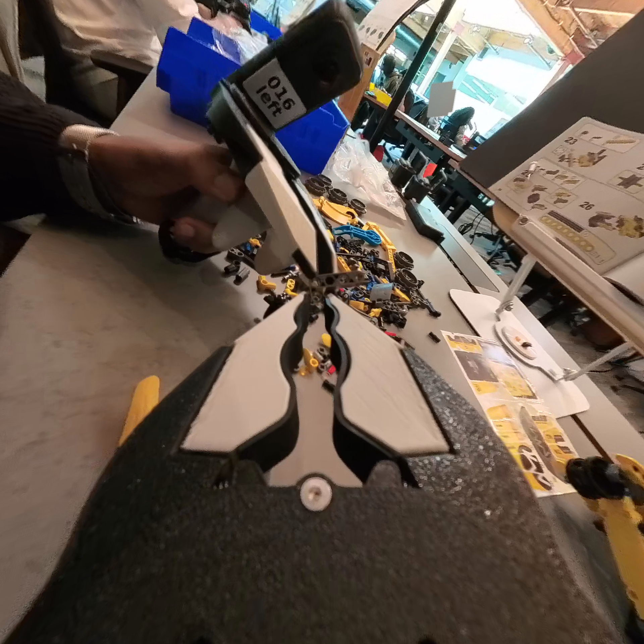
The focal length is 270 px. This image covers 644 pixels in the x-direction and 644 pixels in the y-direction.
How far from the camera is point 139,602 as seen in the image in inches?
1.56

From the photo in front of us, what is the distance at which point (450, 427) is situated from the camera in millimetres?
69

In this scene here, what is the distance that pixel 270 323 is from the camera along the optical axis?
10.8 cm

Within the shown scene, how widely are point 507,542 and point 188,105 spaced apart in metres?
0.58

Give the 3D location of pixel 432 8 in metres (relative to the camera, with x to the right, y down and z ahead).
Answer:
(1.643, -4.660, 4.017)

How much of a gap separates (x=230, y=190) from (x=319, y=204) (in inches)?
11.33

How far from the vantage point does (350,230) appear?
15.67 inches

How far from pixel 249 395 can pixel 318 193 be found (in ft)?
1.52

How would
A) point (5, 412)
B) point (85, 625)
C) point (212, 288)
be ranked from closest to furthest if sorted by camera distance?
point (85, 625)
point (5, 412)
point (212, 288)

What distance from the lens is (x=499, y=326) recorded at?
0.43m

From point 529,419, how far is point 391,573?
361mm

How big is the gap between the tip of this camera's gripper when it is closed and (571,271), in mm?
316

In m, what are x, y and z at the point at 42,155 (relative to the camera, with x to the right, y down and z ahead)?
(-0.193, -0.115, 0.186)

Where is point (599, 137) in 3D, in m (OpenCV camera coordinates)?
(0.332, -0.222, 0.324)

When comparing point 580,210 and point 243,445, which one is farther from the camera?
point 580,210

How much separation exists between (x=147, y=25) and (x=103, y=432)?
1163 mm

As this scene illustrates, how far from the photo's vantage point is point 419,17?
15.419 ft

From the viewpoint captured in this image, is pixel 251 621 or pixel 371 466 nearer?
pixel 251 621

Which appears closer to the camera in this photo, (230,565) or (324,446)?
(230,565)

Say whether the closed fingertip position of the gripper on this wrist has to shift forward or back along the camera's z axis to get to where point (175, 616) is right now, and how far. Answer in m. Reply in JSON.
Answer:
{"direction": "back", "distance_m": 0.114}

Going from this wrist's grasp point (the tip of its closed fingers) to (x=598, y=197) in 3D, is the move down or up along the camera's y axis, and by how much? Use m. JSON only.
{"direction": "up", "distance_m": 0.125}

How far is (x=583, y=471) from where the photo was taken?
0.22m

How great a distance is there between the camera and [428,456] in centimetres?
6.3

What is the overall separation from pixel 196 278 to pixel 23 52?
3.834 feet

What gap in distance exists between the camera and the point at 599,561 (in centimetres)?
22.7

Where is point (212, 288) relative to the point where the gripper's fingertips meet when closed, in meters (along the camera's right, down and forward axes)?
(-0.095, -0.014, 0.081)

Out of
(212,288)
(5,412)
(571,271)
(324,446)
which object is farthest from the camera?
(571,271)
